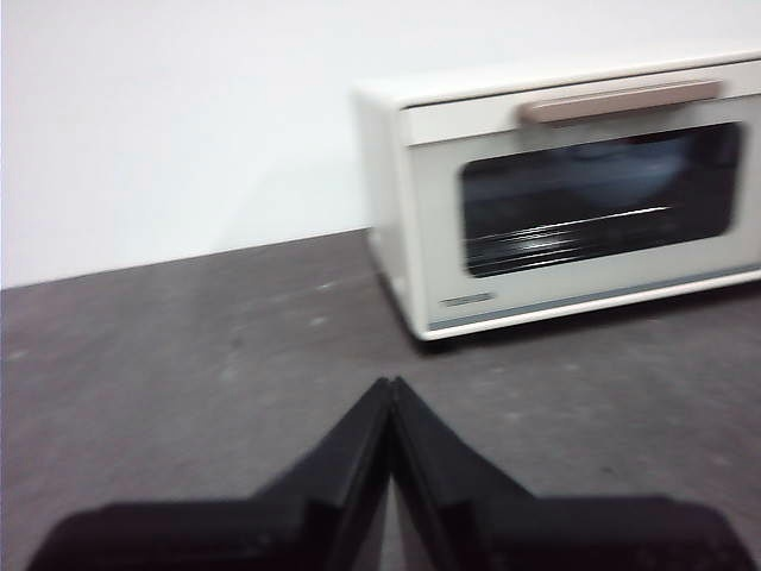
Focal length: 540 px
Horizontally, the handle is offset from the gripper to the right.
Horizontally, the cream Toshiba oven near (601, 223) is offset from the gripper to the right.
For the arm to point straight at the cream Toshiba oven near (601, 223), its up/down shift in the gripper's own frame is 2.7 centimetres down.
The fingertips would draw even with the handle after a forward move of 26.4 centimetres.
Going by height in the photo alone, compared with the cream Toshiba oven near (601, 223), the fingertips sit lower.
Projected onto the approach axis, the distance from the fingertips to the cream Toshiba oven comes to 29.5 centimetres.
